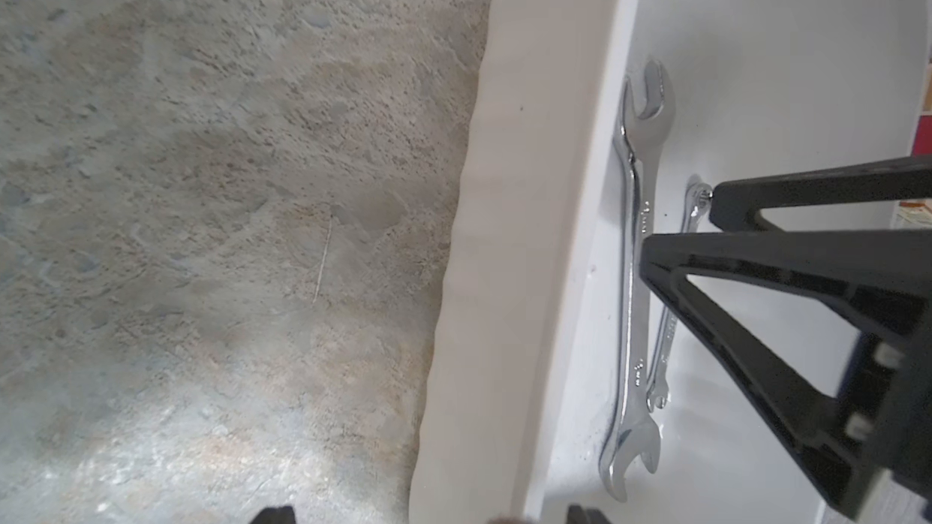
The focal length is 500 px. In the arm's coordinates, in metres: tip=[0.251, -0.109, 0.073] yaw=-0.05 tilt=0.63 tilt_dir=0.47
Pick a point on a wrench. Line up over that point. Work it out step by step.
Wrench: pixel (646, 125)
Going straight down, the gripper lands at: (321, 387)
Error right in the image ≈ 0.124 m
Error up in the image ≈ 0.071 m
Image right, in the arm's axes = (cos(yaw), sin(yaw)) = (cos(-0.05), sin(-0.05)) = (0.999, -0.050)
Image up, in the arm's axes = (-sin(yaw), cos(yaw)) = (0.050, 0.999)
Move = error right × image right + error up × image up = 0.124 × (0.999, -0.050) + 0.071 × (0.050, 0.999) = (0.127, 0.065) m
New position = tip + move = (0.251, -0.109) + (0.127, 0.065) = (0.378, -0.044) m
Distance to move = √(0.127² + 0.065²) = 0.143 m
Already lined up (within 0.02 m)? 0.143 ≥ 0.02, so no
